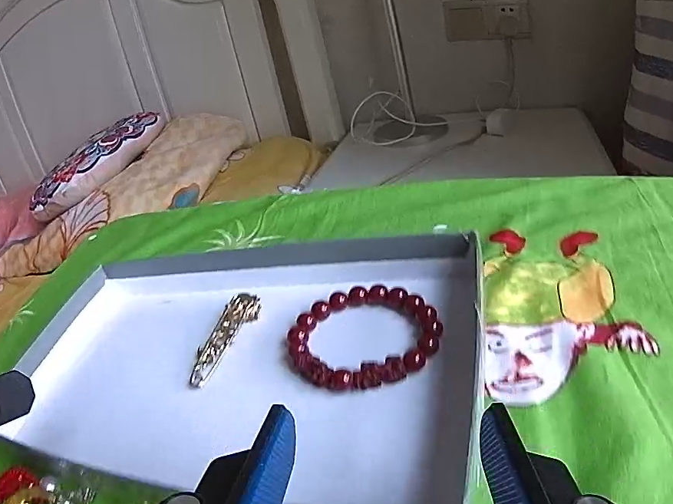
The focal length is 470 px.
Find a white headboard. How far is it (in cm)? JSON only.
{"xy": [108, 32], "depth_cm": 91.0}
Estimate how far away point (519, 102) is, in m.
0.92
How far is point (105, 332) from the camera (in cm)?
30.7
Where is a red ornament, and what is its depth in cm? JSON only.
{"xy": [368, 375], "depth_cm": 22.3}
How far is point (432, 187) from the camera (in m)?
0.38
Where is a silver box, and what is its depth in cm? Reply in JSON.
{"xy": [385, 465], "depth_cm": 19.2}
